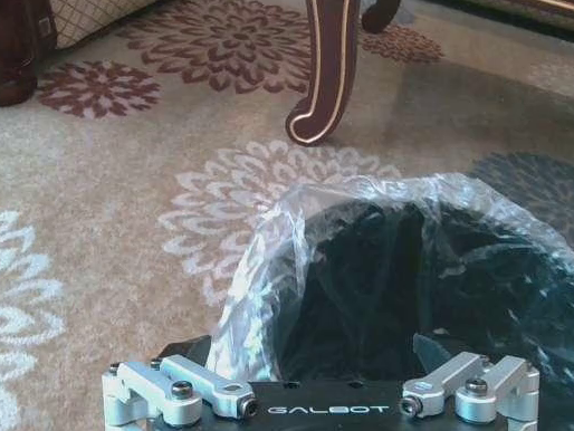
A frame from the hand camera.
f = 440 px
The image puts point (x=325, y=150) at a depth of 810 millimeters.
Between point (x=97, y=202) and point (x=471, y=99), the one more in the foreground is point (x=97, y=202).
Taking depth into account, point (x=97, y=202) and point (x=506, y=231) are 527 millimeters apart.
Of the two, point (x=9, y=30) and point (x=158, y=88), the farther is point (x=158, y=88).
